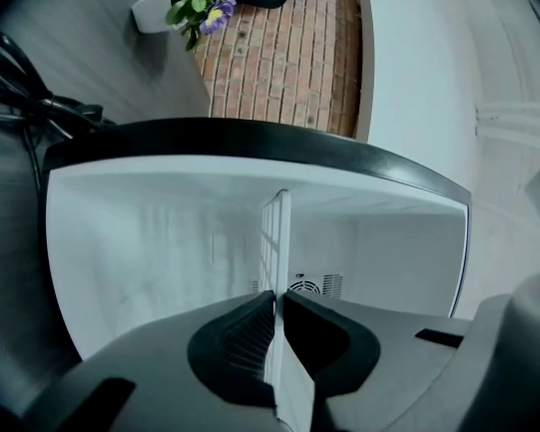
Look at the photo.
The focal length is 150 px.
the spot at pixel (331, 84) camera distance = 0.520 meters
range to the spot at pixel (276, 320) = 0.101 meters
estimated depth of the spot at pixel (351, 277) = 0.300 meters
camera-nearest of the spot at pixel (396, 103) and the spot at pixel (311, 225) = the spot at pixel (311, 225)
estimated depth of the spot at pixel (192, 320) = 0.064 meters
